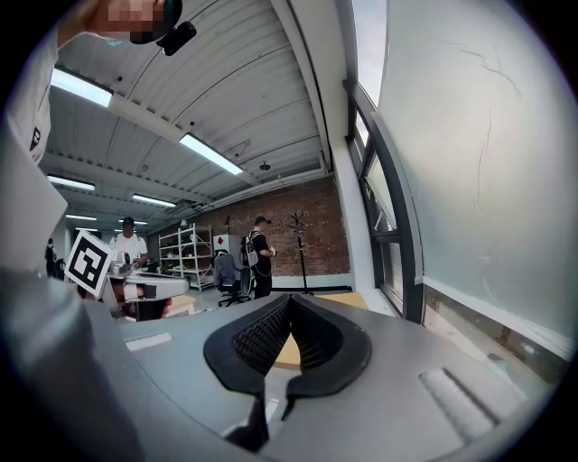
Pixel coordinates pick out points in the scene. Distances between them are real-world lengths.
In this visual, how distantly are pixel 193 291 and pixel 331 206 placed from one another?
4.478 m

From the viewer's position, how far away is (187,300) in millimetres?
855

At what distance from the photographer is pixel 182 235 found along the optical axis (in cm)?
400.6

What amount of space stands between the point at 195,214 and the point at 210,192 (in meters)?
1.352

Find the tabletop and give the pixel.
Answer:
(286, 354)

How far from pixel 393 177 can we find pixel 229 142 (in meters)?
2.379

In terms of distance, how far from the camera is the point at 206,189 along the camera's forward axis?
355.1cm

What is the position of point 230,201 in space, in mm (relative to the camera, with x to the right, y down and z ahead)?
(-1707, -735, 3707)

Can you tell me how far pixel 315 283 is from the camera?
9.504ft

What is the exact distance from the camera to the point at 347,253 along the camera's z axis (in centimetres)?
272.4

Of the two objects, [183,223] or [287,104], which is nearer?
[287,104]

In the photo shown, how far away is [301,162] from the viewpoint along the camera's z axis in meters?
2.973

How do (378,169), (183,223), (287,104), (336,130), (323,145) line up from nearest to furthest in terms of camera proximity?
(378,169)
(287,104)
(336,130)
(323,145)
(183,223)

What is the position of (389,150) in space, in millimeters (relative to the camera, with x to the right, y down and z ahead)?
(699, -542, 761)

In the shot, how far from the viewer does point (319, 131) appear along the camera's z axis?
1805mm

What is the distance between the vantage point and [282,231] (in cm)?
325.6

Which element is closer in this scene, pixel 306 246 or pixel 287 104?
pixel 287 104

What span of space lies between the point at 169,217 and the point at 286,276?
499.0 cm
